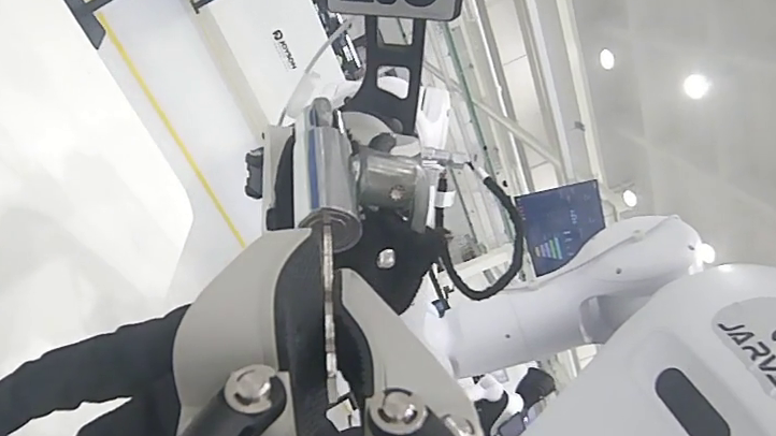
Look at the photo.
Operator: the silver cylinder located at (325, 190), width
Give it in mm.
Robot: 18 millimetres
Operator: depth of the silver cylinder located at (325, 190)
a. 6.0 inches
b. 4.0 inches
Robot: a.
